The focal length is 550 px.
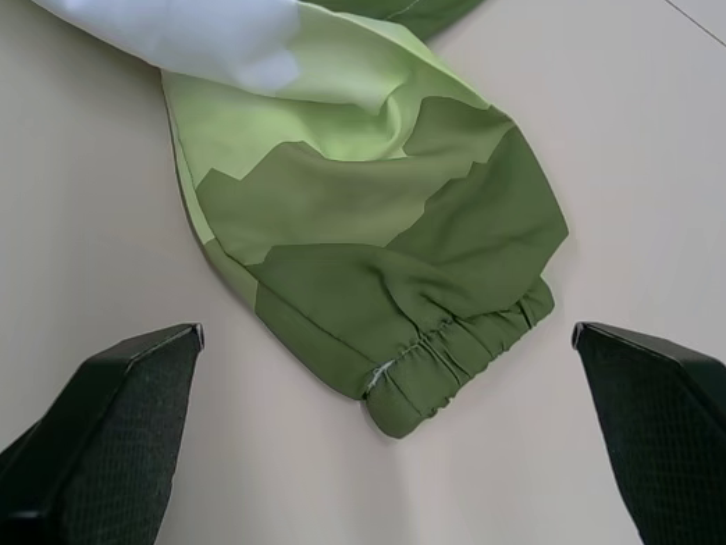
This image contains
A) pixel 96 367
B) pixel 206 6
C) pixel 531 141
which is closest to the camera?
pixel 96 367

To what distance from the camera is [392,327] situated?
19.5 cm

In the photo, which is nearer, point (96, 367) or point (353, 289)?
point (96, 367)

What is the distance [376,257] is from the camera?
20.2cm

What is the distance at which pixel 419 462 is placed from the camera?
196 millimetres

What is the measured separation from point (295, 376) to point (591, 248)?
5.43 inches

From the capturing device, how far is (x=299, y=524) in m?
0.185

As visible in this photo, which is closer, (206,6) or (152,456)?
(152,456)

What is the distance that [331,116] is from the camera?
0.219m

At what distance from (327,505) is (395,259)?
0.090 meters

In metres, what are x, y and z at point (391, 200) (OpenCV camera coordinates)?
(0.011, -0.029, 0.222)

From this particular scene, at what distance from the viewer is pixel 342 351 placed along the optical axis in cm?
19.5

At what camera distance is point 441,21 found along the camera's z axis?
274 mm

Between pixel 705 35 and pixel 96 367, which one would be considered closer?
pixel 96 367

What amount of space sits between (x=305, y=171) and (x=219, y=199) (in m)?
0.035

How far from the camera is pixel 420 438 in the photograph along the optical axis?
20.0 centimetres

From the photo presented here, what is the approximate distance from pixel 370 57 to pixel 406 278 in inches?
3.19

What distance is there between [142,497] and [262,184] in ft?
0.506

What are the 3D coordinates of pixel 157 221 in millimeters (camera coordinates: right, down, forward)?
(-86, -21, 229)

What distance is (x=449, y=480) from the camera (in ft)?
0.635

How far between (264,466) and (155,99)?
0.552 feet

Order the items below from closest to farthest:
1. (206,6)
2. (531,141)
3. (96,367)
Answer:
(96,367) < (206,6) < (531,141)

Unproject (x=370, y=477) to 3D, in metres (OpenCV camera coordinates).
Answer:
(0.003, 0.073, 0.193)
